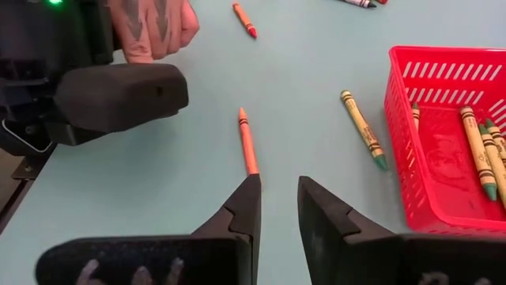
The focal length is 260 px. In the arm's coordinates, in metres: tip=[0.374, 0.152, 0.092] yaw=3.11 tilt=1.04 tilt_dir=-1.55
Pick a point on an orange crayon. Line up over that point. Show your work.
Orange crayon: at (248, 142)
Spot straight below the gripper: (283, 250)
Offset right in the image ≈ -0.026 m
Offset up in the image ≈ 0.089 m
Image right, in the arm's axes = (cos(yaw), sin(yaw)) = (cos(3.11), sin(3.11)) = (-1.000, 0.032)
Image up, in the arm's axes = (-sin(yaw), cos(yaw)) = (-0.032, -1.000)
Move = offset right * image right + offset up * image up = -0.026 * (-1.000, 0.032) + 0.089 * (-0.032, -1.000) = (0.023, -0.090) m
Target = tip + move = (0.374, 0.152) + (0.023, -0.090) = (0.397, 0.062) m
Length of the move = sqrt(0.023^2 + (-0.090)^2) = 0.093 m
Lined up already (within 0.02 m)? 0.093 >= 0.02, so no
